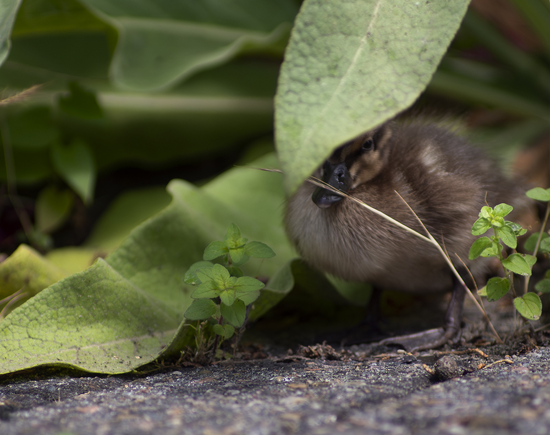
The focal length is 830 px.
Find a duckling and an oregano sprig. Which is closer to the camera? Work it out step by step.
Duckling: pixel (383, 243), depth ≈ 33.8 cm
Oregano sprig: pixel (225, 282), depth ≈ 30.7 cm
Depths: 30.7 < 33.8
Answer: oregano sprig
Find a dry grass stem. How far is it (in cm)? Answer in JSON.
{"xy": [408, 229], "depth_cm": 31.4}
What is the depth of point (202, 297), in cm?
30.5
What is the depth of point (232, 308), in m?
0.309
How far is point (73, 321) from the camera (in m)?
0.325
